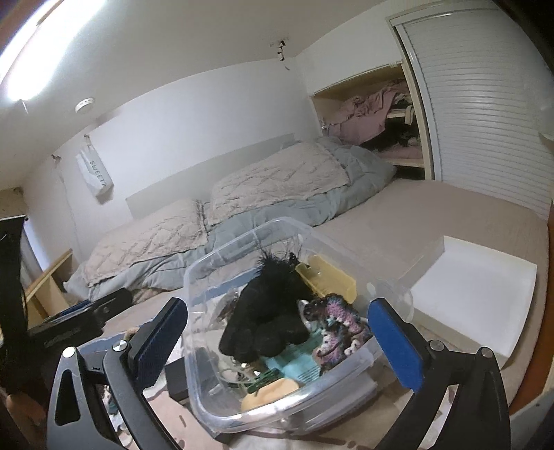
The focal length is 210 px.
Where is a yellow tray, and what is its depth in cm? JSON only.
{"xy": [325, 280], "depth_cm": 33.6}
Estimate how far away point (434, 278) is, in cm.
41.6
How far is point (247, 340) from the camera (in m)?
0.276
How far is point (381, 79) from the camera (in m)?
0.875
